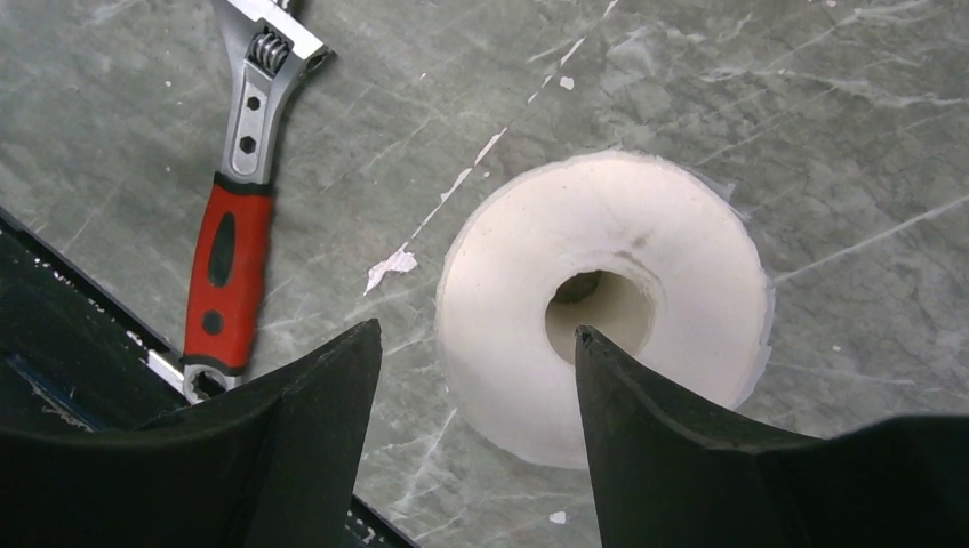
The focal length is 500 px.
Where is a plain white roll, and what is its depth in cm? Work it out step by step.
Location: (610, 211)
Endpoints: (443, 366), (750, 241)
Span in pixels = sqrt((750 - 443)^2 + (366 - 241)^2) = 331 px
Real span ≈ 10.9 cm
Distance = focal length * real span / span in pixels = 500 * 10.9 / 331 = 16.5 cm
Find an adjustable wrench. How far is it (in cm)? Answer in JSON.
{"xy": [273, 50], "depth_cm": 24.1}
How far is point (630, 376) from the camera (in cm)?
10.0
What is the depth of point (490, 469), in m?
0.289
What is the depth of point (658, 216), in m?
0.159
